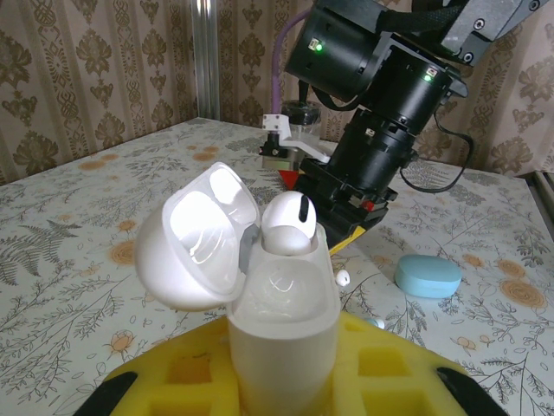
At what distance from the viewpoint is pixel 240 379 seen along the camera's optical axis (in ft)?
0.209

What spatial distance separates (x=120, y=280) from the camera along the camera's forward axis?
12.59 inches

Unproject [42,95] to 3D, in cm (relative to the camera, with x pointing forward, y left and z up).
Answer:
(51.0, 36.2, 17.2)

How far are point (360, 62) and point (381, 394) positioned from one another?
0.771ft

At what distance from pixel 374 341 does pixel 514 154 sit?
711 mm

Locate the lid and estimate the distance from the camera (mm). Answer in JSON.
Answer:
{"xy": [197, 238], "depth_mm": 69}

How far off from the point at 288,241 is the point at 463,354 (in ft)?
0.845

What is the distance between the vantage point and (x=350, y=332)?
0.078m

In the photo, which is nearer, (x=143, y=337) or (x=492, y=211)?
(x=143, y=337)

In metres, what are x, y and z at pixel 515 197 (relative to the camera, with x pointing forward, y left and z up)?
(0.524, -0.370, 0.018)

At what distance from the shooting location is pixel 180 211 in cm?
6.8

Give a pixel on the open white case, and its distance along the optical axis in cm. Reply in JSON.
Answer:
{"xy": [281, 303], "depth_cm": 6.4}

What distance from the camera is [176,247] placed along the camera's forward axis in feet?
0.206

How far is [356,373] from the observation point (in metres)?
0.064

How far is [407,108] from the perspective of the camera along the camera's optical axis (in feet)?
0.837

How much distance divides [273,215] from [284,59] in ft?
2.418

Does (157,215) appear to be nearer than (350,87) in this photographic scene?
Yes

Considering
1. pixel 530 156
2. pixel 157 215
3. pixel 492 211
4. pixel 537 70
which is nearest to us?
pixel 157 215

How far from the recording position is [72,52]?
0.535 metres
